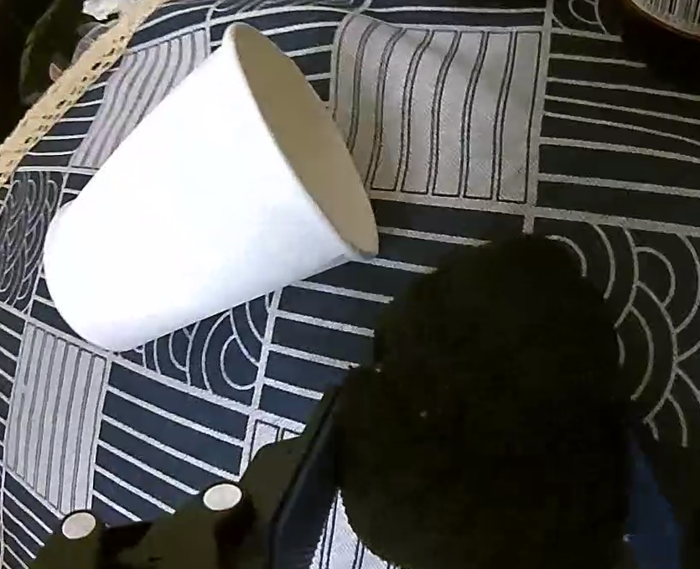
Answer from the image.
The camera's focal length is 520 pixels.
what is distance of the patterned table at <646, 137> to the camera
4.8 in
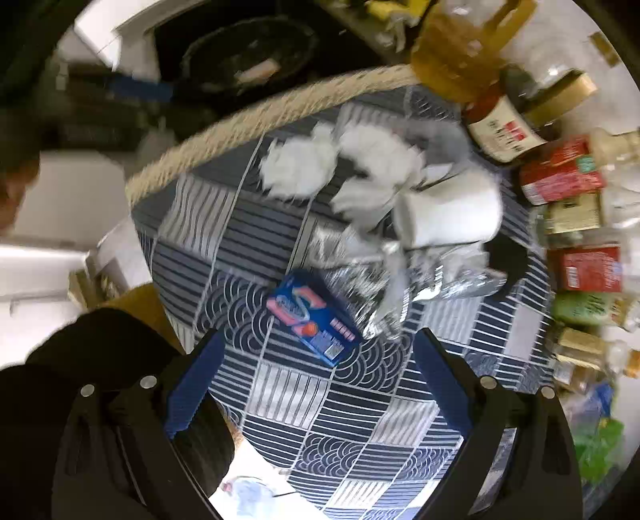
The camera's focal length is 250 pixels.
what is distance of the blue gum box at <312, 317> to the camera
8.7 in
